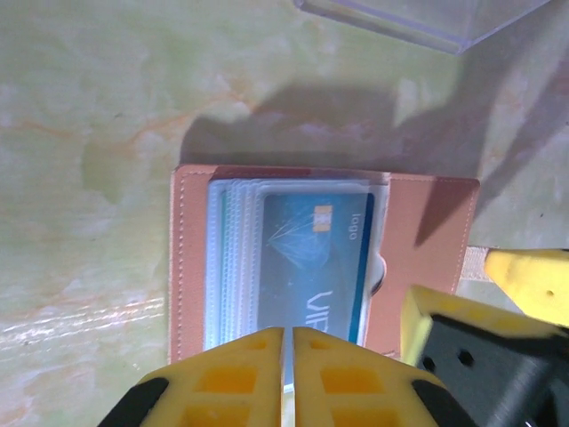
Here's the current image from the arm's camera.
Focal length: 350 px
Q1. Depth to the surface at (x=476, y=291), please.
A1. 0.252 meters

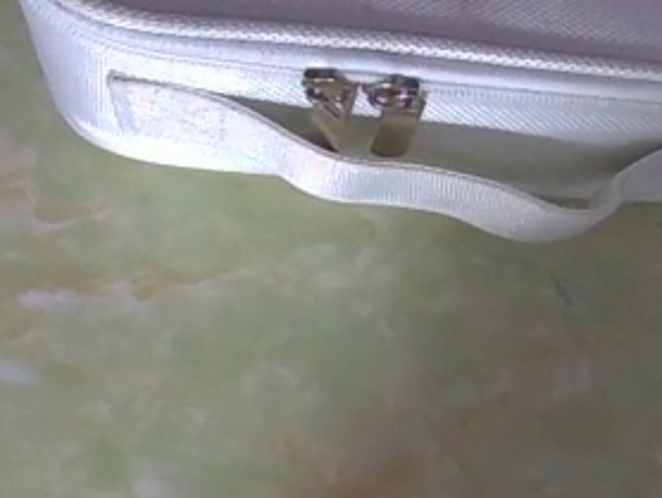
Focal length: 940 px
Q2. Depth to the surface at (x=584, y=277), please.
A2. 0.312 meters

